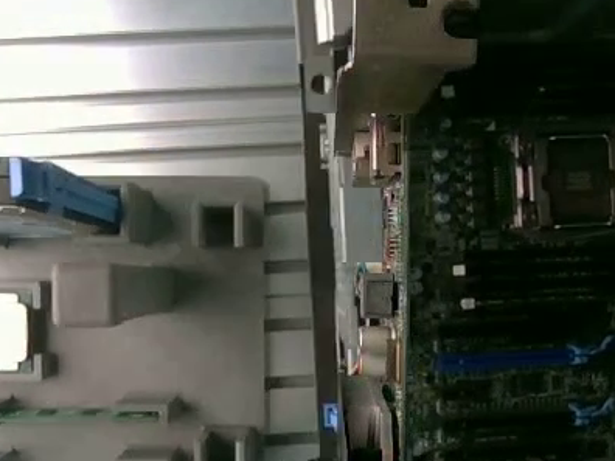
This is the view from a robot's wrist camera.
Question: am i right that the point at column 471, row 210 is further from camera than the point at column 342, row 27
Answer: yep

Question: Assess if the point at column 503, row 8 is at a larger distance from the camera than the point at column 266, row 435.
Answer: nope

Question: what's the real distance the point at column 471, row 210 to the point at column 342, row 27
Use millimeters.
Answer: 177 mm

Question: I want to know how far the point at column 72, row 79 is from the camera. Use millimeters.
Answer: 435 mm

